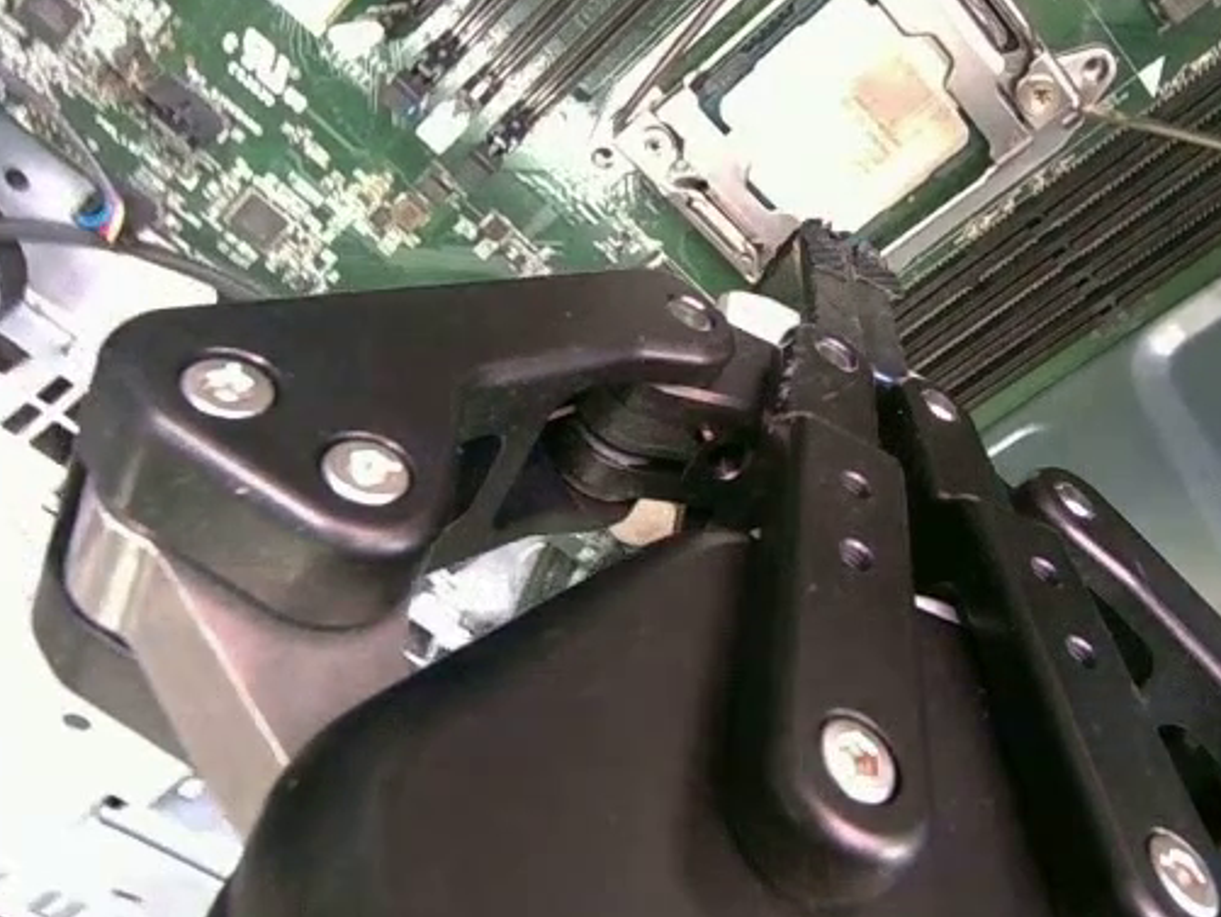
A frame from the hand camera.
For the log: distance between the pale beige-silver square cpu near column 837, row 108 and the thin metal cpu cover near column 716, row 183? [m] Leave out the unit. Answer: 0.031
how wide is the pale beige-silver square cpu near column 837, row 108, more than 0.06 metres? Answer yes or no. Answer: No.
What is the distance between the camera and the thin metal cpu cover near column 716, row 183? [m] Leave out the unit. Answer: 0.214
